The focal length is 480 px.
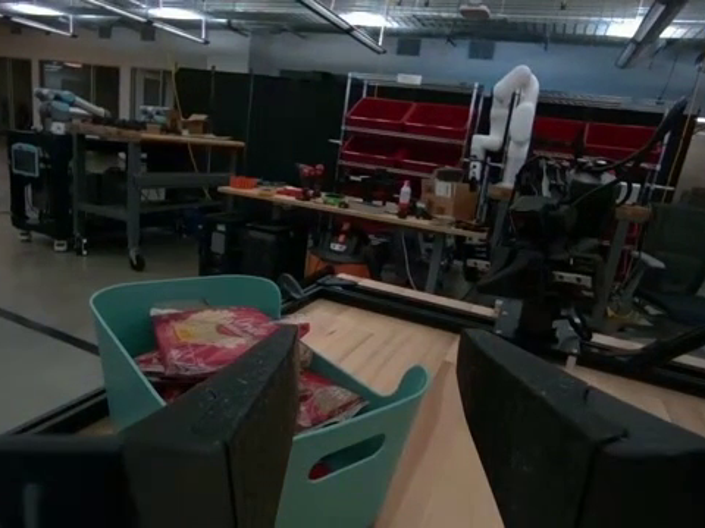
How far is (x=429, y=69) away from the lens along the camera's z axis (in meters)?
4.932

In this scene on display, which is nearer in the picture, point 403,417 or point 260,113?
point 403,417

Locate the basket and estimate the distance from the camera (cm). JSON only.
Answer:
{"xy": [375, 426], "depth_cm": 27.7}

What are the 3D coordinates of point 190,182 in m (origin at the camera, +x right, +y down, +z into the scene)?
(-1.298, -0.652, 3.776)

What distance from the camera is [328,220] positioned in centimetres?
323.4

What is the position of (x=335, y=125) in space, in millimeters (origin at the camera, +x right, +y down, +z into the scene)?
(-154, -1255, 4309)

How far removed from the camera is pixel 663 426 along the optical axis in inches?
2.49

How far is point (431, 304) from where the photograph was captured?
0.820 meters

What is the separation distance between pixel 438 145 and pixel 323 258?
1.466 m

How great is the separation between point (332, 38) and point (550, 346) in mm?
5028

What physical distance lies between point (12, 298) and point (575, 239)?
3.078 m

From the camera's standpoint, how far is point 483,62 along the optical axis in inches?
188.95

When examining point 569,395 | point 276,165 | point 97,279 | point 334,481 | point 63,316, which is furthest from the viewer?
point 276,165

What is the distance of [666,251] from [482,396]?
3.786 meters

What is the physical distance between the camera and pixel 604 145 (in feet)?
12.003

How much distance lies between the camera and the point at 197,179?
12.471 ft

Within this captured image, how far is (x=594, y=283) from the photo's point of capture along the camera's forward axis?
1.729ft

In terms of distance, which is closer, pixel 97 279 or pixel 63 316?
pixel 63 316
